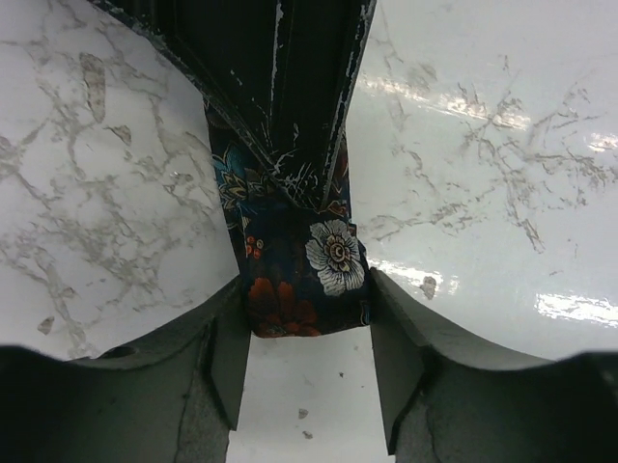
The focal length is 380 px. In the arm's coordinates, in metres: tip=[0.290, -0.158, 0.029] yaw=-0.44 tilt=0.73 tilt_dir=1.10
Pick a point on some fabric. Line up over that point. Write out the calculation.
Fabric: at (301, 260)
Spot straight below the gripper: (310, 280)
Offset right in the image ≈ -0.004 m
Offset up in the image ≈ 0.013 m
Image right, in the arm's axes = (cos(yaw), sin(yaw)) = (cos(-0.44), sin(-0.44)) = (0.905, -0.426)
Image up, in the arm's axes = (-sin(yaw), cos(yaw)) = (0.426, 0.905)
Move = offset right * image right + offset up * image up = -0.004 * (0.905, -0.426) + 0.013 * (0.426, 0.905) = (0.002, 0.013) m
Target = tip + move = (0.290, -0.158) + (0.002, 0.013) = (0.292, -0.145) m
Length of the move = sqrt(0.002^2 + 0.013^2) = 0.013 m
Lined up before the move (within 0.02 m)? 0.013 < 0.02, so yes
